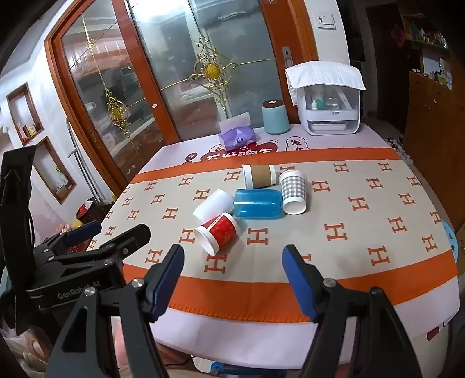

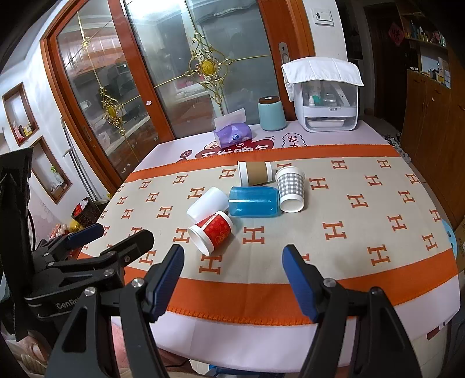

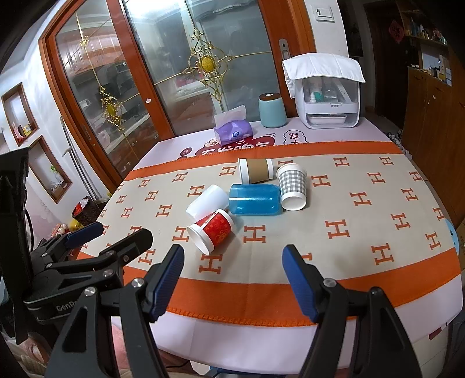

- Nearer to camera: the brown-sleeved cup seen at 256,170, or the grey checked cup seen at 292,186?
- The grey checked cup
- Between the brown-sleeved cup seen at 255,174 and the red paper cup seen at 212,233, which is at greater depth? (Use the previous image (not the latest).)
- The brown-sleeved cup
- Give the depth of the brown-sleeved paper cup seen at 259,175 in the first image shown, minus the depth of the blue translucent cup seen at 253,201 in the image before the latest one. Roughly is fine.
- 0.08 m
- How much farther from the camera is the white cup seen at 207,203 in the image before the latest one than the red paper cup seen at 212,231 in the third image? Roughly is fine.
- 0.07 m
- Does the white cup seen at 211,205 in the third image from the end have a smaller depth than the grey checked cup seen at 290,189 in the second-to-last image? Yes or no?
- No
